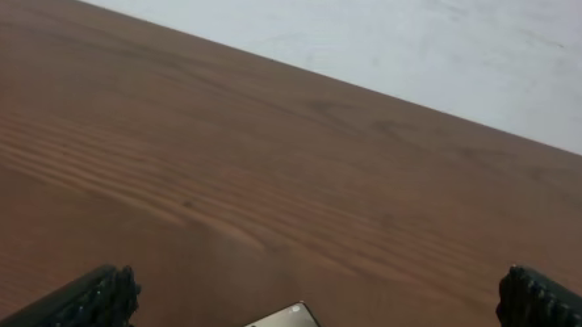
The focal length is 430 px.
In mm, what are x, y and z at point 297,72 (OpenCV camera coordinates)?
(10, -127, 591)

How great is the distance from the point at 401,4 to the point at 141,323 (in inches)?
18.71

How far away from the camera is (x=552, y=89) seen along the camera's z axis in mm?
568

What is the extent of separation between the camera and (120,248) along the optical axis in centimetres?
29.7

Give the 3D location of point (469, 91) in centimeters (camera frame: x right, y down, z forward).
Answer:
(25.6, -10.4, 59.1)

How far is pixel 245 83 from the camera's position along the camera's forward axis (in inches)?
20.96

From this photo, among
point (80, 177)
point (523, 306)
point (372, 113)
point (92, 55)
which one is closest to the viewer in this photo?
point (523, 306)

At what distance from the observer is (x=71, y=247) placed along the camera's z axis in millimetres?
289

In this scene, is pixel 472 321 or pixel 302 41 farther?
pixel 302 41

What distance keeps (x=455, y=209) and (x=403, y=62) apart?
0.250 m

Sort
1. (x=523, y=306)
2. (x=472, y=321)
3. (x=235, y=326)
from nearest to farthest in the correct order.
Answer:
(x=523, y=306)
(x=235, y=326)
(x=472, y=321)

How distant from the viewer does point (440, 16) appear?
54.1 cm

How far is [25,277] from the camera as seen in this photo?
26.5cm

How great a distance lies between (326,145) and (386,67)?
0.202 meters

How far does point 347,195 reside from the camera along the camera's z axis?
0.398 m

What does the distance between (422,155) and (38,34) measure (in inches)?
18.47

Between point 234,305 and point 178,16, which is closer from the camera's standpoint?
point 234,305

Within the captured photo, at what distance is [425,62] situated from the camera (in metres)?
0.579

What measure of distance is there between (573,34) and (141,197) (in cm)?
55.4

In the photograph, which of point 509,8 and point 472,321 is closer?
point 472,321

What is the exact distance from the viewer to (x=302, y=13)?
0.573m

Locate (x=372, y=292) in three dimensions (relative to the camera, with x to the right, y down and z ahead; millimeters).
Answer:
(60, 94, 314)

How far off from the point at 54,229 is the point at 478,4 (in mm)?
523
